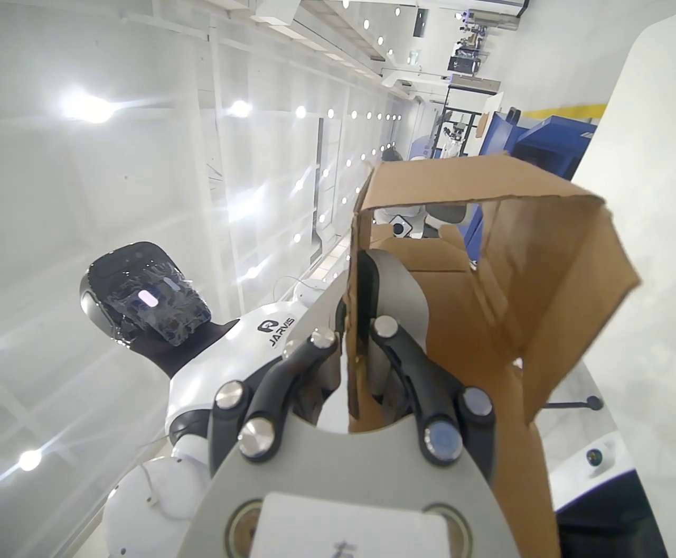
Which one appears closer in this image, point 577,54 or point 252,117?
point 577,54

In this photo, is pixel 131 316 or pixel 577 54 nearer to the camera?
pixel 131 316

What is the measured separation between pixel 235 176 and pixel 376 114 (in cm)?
491.8

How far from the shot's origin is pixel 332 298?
106 millimetres

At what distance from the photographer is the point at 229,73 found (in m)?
3.845

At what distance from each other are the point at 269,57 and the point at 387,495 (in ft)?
19.276

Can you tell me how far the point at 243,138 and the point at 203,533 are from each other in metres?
5.063

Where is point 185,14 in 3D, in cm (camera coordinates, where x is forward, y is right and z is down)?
(316.0, -225.7, -352.7)

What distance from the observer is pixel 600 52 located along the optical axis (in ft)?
5.748

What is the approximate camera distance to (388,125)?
722.6 centimetres

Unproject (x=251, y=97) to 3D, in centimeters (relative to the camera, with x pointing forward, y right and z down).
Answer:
(422.6, -163.1, -293.6)

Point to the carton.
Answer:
[554,253]

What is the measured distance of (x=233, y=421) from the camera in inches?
2.59

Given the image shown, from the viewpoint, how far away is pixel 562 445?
1.181 metres

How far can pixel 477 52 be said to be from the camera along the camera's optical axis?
4.750 m

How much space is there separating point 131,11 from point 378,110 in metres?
5.955

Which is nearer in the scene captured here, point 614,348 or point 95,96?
point 614,348

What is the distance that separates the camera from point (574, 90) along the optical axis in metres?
2.050
